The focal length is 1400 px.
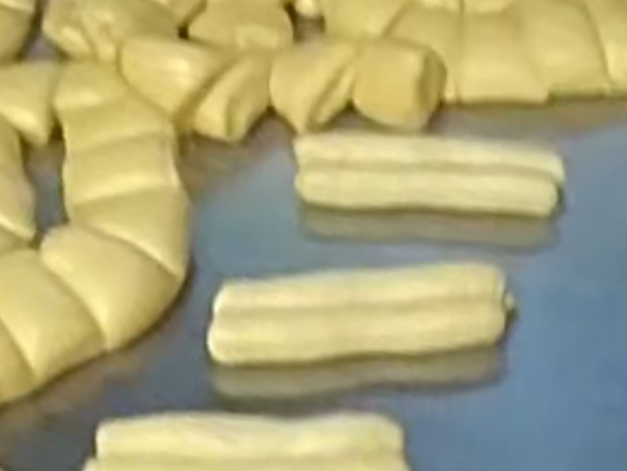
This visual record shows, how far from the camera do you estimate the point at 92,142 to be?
588 mm

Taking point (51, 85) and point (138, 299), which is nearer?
point (138, 299)

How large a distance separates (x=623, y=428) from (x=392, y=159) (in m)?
0.153

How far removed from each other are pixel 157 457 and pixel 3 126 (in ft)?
0.674

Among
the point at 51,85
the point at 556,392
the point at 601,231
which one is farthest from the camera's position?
the point at 51,85

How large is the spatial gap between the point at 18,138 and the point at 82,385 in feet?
0.442

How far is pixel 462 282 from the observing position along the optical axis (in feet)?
1.666

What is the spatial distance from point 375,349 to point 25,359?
12.3cm

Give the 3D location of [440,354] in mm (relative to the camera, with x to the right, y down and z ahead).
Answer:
(45, 42, 499)

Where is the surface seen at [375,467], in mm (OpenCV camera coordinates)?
(20, 75, 453)

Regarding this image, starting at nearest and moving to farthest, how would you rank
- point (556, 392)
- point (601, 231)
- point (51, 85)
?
point (556, 392), point (601, 231), point (51, 85)

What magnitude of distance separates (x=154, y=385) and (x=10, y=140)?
0.143m

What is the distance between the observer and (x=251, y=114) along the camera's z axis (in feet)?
1.985

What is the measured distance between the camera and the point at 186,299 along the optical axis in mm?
532

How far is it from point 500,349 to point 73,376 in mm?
155

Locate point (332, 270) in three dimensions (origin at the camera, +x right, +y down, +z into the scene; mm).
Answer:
(7, 13, 520)

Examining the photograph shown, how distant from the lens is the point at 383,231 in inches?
21.48

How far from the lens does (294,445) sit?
0.458 meters

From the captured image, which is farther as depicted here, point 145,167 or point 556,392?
point 145,167

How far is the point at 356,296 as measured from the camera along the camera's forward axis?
0.508 m

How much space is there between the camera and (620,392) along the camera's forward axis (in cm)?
48.1

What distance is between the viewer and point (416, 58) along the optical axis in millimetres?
585

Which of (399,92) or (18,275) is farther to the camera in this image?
(399,92)
